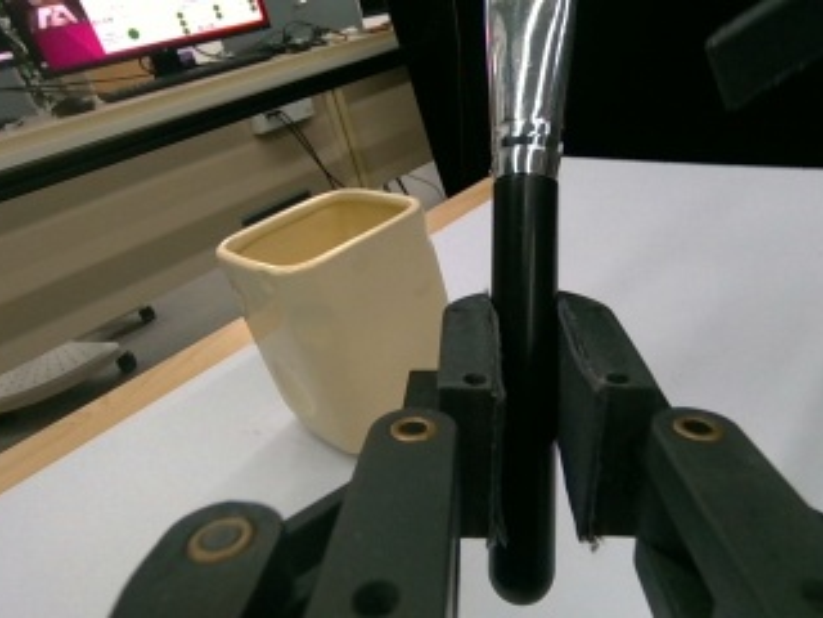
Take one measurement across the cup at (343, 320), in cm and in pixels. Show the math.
Actual size ~ 9.7 cm
Edges: (262, 358), (442, 275)
Apparent size = sqrt((442 - 262)**2 + (358 - 275)**2) = 198 px
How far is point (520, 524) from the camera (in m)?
0.089
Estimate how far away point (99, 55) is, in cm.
145.0
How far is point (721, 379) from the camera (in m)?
0.274
